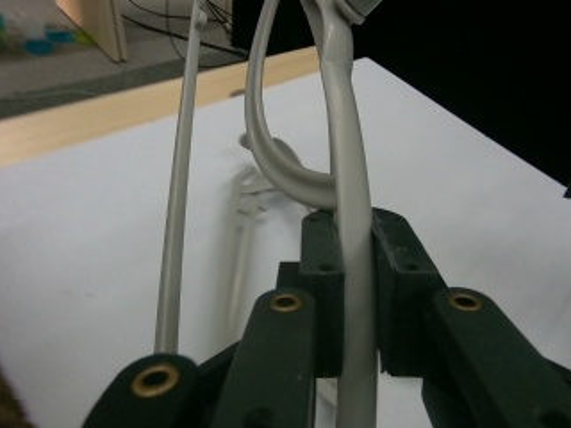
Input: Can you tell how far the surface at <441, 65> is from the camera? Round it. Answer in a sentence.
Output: The estimated depth of the surface at <441, 65> from the camera is 101 centimeters.
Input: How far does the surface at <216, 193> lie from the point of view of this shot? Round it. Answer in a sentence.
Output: The surface at <216, 193> lies at roughly 41 centimeters from the camera.
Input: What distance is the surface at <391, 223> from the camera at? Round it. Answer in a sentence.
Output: Looking through the camera, the surface at <391, 223> is about 10 centimeters away.
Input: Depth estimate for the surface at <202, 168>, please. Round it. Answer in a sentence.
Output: From where the picture was taken, the surface at <202, 168> is about 43 centimeters away.
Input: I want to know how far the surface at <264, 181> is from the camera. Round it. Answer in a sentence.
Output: Along the camera's viewing axis, the surface at <264, 181> is 43 centimeters out.
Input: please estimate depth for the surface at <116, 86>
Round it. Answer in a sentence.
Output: The depth of the surface at <116, 86> is 161 centimeters.
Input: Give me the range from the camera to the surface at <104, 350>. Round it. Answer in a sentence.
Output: The camera depth at the surface at <104, 350> is 29 centimeters.
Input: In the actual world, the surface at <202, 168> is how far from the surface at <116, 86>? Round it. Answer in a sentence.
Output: The estimated distance from the surface at <116, 86> to the surface at <202, 168> is 139 centimeters.
